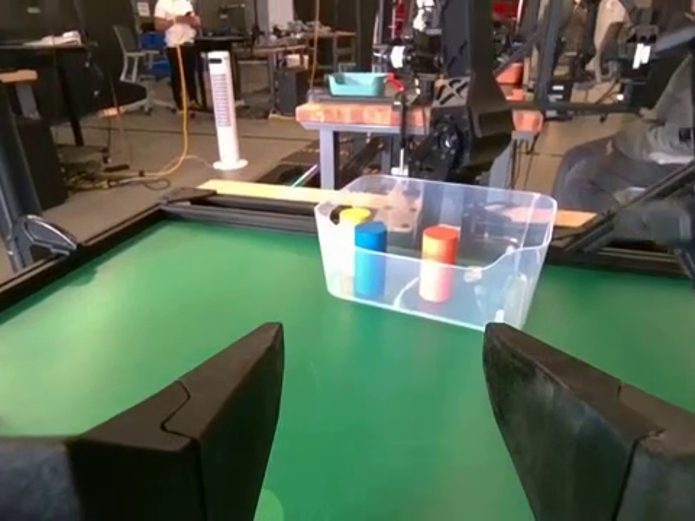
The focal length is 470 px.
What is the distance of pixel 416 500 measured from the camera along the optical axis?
245 millimetres

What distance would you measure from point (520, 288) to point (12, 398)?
14.51 inches

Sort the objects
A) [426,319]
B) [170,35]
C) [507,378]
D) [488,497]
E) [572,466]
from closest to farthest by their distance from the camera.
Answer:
[572,466], [507,378], [488,497], [426,319], [170,35]

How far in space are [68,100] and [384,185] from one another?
14.201 ft

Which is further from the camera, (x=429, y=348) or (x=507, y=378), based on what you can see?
(x=429, y=348)

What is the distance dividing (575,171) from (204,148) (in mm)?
3557

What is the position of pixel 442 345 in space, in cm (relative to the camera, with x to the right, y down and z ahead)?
(7.4, 6.6, 36.7)

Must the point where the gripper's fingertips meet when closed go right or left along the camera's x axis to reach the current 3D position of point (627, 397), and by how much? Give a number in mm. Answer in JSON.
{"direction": "right", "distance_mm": 33}

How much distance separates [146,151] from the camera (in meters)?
4.431

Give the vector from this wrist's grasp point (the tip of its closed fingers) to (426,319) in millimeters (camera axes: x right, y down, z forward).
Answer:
(57, 30, 289)

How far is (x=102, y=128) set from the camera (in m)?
5.019

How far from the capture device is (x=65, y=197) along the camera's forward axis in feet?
11.384

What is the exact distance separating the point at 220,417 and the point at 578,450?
0.054m

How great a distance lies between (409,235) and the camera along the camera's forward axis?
0.510 m

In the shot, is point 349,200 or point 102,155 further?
point 102,155

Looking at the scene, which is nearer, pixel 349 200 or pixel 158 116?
pixel 349 200

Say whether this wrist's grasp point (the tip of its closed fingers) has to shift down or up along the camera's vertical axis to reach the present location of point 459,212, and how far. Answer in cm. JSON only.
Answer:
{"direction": "up", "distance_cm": 6.9}

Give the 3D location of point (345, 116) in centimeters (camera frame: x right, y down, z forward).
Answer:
(-0.8, -48.6, 158.9)

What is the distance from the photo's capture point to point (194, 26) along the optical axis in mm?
4759

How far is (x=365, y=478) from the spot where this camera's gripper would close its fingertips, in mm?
178

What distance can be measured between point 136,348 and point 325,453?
0.606ft

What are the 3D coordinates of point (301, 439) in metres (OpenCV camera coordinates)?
(-0.028, 0.108, 0.283)

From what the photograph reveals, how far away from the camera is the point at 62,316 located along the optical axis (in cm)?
40.9

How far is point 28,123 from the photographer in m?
3.149

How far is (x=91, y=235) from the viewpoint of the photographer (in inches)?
20.87

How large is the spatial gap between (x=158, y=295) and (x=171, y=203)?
0.226m

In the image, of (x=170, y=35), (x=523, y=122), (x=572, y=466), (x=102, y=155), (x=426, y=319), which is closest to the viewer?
(x=572, y=466)
